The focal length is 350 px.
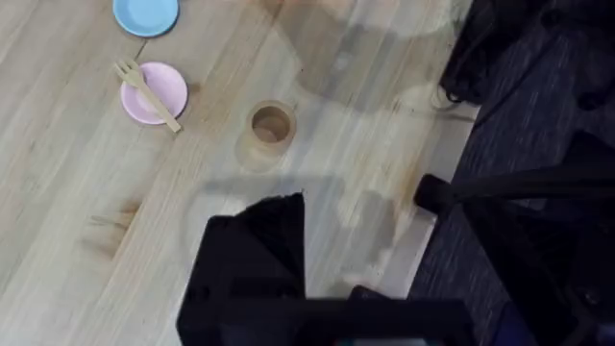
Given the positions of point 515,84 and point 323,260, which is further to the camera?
point 515,84

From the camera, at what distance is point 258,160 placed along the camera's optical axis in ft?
1.489

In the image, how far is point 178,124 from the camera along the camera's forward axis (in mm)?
430

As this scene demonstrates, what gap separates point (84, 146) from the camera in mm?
429

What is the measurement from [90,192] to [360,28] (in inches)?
16.25

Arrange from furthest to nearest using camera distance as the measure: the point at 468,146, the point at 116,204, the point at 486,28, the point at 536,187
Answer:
1. the point at 468,146
2. the point at 486,28
3. the point at 116,204
4. the point at 536,187

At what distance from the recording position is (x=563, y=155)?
4.321 feet

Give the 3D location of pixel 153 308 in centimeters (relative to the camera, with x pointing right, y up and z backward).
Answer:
(-18.1, -15.9, -41.9)

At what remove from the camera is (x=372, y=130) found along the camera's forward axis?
1.569ft

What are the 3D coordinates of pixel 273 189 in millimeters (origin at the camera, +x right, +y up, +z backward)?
(-41, -17, -453)

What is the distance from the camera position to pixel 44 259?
410mm

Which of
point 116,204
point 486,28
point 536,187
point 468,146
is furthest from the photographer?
point 468,146

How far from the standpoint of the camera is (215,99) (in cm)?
45.5

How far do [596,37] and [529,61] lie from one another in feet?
1.038

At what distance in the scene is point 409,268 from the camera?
465 mm

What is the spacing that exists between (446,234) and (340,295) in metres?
0.889

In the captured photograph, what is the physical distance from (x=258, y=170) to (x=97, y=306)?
0.810ft

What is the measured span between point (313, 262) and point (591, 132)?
1436mm

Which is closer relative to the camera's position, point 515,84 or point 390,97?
point 390,97

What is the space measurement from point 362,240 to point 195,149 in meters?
0.246

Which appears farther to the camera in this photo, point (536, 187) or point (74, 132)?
point (74, 132)

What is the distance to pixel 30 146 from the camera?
0.421 meters

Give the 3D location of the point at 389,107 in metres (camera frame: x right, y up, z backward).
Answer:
(0.118, 0.096, -0.485)
